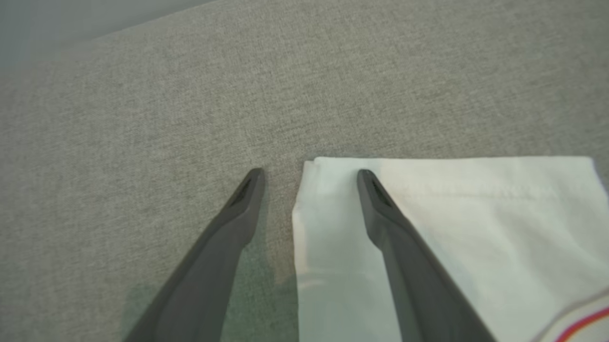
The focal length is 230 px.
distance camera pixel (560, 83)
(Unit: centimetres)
It's roughly 10.8 cm from the lens.

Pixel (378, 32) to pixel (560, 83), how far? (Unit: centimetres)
They're about 9.4 cm apart.

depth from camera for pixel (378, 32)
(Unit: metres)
0.118 m from the camera.

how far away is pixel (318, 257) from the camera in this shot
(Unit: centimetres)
That's 9.6 cm.

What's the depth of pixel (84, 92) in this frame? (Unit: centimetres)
Pixel (84, 92) sits about 11.8 cm away.

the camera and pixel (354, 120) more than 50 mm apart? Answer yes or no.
Yes

